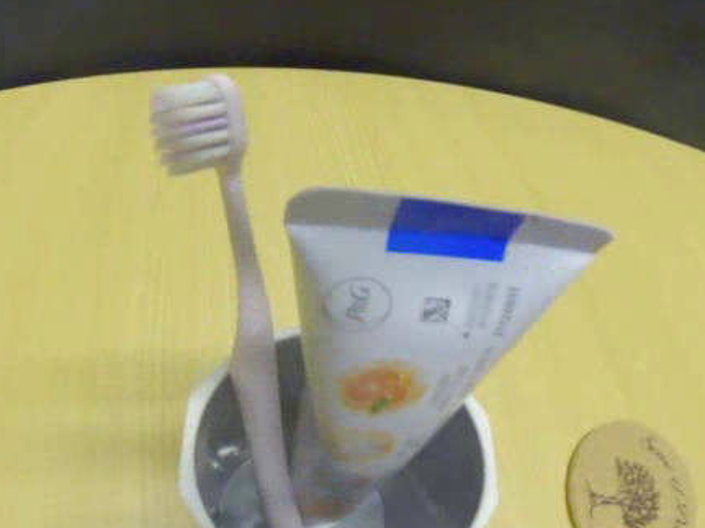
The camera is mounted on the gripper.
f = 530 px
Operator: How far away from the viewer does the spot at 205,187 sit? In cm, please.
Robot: 33.9 centimeters.
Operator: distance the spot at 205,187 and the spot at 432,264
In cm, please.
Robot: 29.6 centimeters.
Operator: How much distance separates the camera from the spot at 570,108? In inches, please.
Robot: 22.7 inches.
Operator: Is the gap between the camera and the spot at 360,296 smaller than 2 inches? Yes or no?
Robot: No.
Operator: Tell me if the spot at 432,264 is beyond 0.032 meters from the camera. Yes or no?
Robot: Yes.
